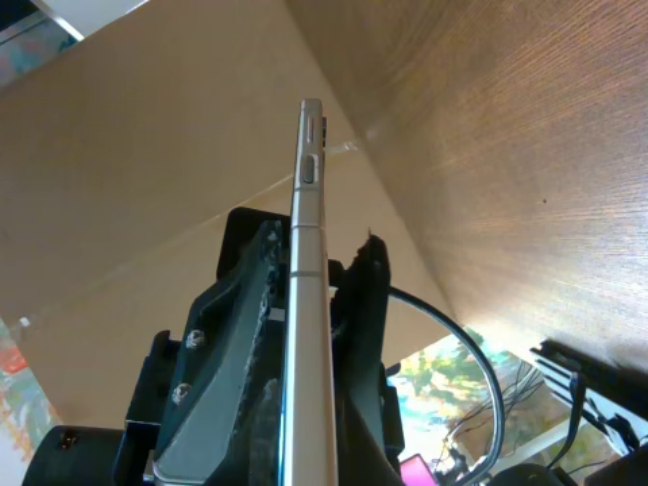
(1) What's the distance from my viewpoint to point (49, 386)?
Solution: roughly 841 millimetres
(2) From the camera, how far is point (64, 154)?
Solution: roughly 801 millimetres
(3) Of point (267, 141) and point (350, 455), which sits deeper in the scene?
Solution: point (267, 141)
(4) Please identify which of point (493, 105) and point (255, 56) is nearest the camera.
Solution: point (493, 105)
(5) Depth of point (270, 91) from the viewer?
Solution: roughly 806 millimetres
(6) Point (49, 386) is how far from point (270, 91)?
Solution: roughly 714 millimetres
